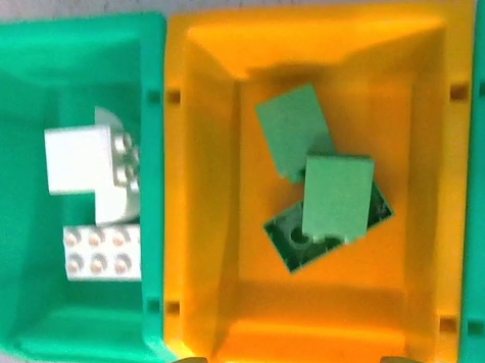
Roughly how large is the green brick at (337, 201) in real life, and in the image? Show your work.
Physical size ≈ 3.9 cm
Opposite edges: (334, 237), (341, 155)
Apparent size = √((341 − 334)² + (237 − 155)²) = 82 px
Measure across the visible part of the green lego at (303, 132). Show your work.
Physical size ≈ 3.0 cm
Opposite edges: (269, 145), (325, 124)
Apparent size = √((325 − 269)² + (145 − 124)²) = 60 px
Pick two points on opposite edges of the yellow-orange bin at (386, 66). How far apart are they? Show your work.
Physical size ≈ 12.0 cm
Opposite edges: (165, 189), (464, 195)
Apparent size = √((464 − 165)² + (195 − 189)²) = 299 px
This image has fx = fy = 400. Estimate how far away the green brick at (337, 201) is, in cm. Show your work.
Distance = focal length × physical size / apparent size = 400 × 3.9 / 82 = 19.0 cm
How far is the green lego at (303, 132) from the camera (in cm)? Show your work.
Distance = focal length × physical size / apparent size = 400 × 3.0 / 60 = 20.0 cm
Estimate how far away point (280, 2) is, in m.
0.23
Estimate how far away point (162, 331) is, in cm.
17.4
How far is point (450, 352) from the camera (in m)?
0.16
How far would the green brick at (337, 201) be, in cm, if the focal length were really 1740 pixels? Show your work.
Distance = focal length × physical size / apparent size = 1740 × 3.9 / 82 = 82.8 cm
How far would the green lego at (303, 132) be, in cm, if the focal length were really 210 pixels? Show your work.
Distance = focal length × physical size / apparent size = 210 × 3.0 / 60 = 10.5 cm
